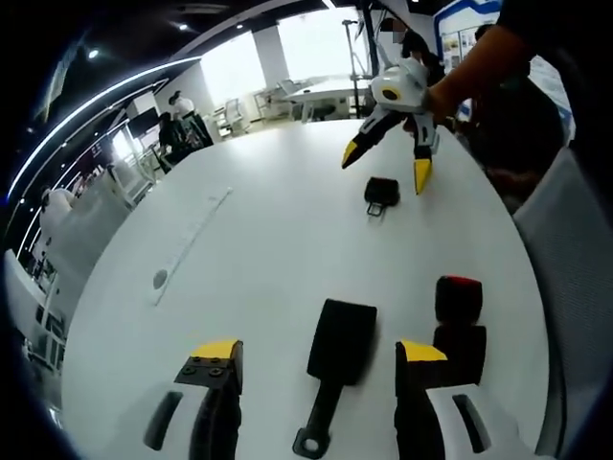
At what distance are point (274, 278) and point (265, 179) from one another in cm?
25.9

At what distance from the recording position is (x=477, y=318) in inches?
5.77

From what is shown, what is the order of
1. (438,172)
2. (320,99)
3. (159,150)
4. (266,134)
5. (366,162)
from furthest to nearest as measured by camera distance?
(159,150) → (320,99) → (266,134) → (366,162) → (438,172)

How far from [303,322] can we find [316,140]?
1.620 ft

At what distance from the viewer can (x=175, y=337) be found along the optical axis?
0.687ft

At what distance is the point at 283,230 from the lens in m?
0.30

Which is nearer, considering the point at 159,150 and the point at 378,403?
the point at 378,403

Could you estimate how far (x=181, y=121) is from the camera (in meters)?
1.93

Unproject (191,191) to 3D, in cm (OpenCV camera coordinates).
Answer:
(-36.7, -16.2, 49.3)

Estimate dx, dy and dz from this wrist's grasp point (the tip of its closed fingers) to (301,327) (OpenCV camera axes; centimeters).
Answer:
(-2.0, 2.5, 8.4)

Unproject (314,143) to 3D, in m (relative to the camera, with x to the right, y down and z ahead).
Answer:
(-0.007, -0.285, 0.507)

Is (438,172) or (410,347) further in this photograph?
(438,172)

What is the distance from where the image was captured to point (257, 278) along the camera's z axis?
0.25 meters

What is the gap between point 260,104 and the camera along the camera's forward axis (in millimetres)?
3429

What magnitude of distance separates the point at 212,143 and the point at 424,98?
10.248 feet

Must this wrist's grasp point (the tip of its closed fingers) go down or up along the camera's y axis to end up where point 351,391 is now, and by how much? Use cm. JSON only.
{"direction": "down", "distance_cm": 7.3}

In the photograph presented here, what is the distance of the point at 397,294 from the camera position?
0.20 meters

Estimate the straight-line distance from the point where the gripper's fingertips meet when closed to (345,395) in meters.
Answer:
0.09

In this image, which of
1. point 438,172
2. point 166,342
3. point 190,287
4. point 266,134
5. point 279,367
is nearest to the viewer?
point 279,367

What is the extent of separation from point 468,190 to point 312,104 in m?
1.97

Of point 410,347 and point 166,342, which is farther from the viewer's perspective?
point 166,342

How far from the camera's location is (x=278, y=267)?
25.6 cm

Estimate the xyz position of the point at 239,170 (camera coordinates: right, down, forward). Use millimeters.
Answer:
(-208, -207, 492)

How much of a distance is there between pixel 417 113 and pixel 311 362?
13.23 inches

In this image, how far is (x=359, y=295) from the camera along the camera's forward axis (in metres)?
0.21

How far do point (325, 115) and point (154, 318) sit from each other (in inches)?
99.33

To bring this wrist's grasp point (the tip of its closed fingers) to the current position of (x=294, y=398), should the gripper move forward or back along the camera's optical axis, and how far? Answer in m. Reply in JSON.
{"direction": "forward", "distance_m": 0.037}
